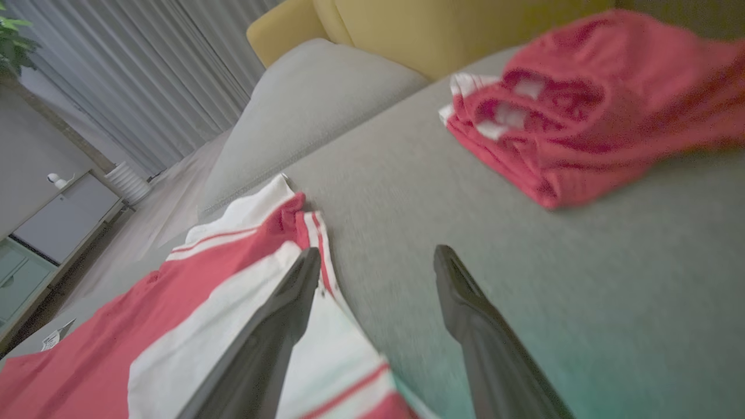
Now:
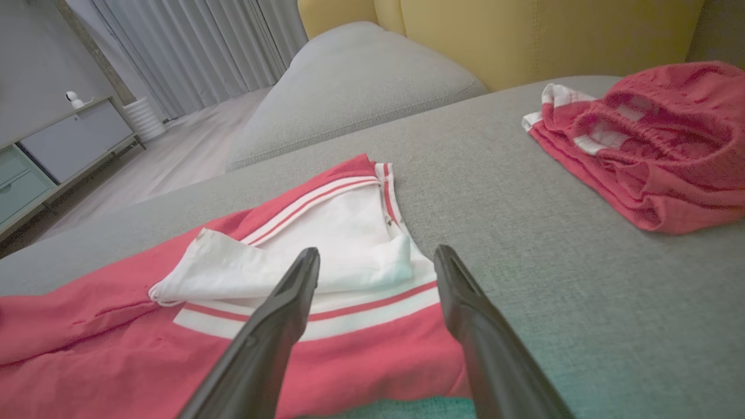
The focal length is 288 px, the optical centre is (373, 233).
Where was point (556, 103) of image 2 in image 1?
[464, 92]
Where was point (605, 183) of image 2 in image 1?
[511, 165]
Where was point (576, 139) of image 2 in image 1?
[478, 127]
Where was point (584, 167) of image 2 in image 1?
[491, 154]
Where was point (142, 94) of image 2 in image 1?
[121, 159]
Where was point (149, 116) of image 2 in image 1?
[133, 178]
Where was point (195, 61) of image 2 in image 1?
[165, 116]
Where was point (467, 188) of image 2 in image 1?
[388, 199]
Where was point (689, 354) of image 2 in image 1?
[594, 333]
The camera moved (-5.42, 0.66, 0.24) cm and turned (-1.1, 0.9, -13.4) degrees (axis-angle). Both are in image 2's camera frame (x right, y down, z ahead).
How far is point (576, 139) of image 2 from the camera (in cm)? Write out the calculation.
In image 1: (478, 127)
Lens distortion: small
Without the rotation = (478, 127) rotated by (1.1, -0.9, 13.4) degrees = (496, 148)
Shift in x = 496 - 576 = -80 px
Pixels from centre = 496 - 373 = 123 px
Depth = (focal length * move right - pixels from centre * move ahead) / shift = (288 * (-5.42) - 123 * 0.24) / (-80) = (-1560.96 - 29.52) / (-80) = -1590.48 / (-80) = 19.9 cm
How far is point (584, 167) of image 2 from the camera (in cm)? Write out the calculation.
In image 1: (491, 154)
Lens distortion: small
Without the rotation = (491, 154) rotated by (1.1, -0.9, 13.4) degrees = (502, 178)
Shift in x = 502 - 584 = -82 px
Pixels from centre = 502 - 373 = 129 px
Depth = (focal length * move right - pixels from centre * move ahead) / shift = (288 * (-5.42) - 129 * 0.24) / (-82) = (-1560.96 - 30.96) / (-82) = -1591.92 / (-82) = 19.4 cm
